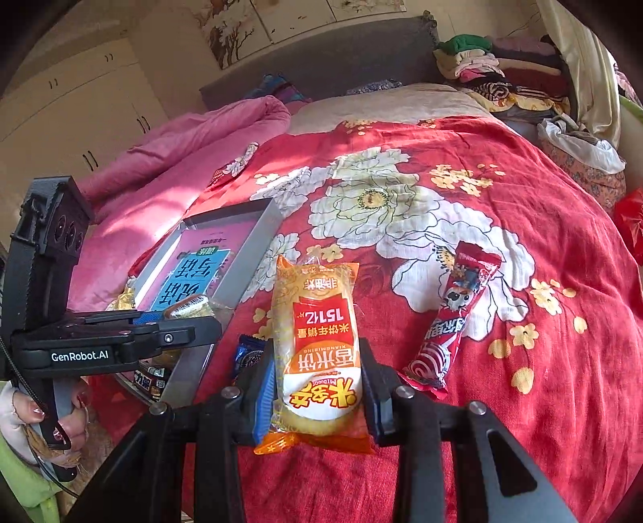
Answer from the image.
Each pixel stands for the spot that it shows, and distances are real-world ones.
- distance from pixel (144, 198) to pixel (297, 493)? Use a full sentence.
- Going straight from pixel (144, 198) to pixel (297, 493) covers 73.1 centimetres.
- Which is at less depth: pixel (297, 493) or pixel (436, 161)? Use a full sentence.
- In the comparison between pixel (297, 493) and pixel (436, 161), the closer to the camera is pixel (297, 493).
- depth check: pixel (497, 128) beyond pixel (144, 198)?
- No
